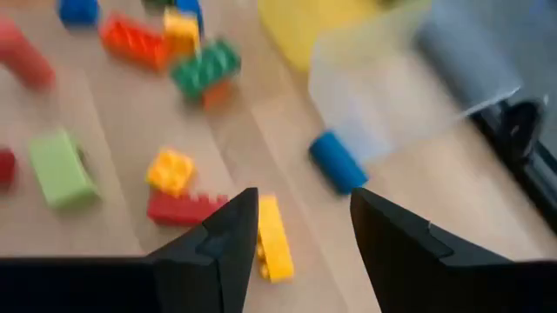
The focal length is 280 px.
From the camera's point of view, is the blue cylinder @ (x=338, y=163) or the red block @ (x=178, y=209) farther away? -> The blue cylinder.
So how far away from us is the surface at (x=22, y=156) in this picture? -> 24.6 centimeters.
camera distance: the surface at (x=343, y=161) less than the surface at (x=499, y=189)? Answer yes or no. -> Yes.
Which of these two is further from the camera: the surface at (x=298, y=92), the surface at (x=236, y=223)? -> The surface at (x=298, y=92).
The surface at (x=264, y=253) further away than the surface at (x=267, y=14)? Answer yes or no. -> No.
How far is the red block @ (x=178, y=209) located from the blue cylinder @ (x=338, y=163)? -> 14.6 centimeters.
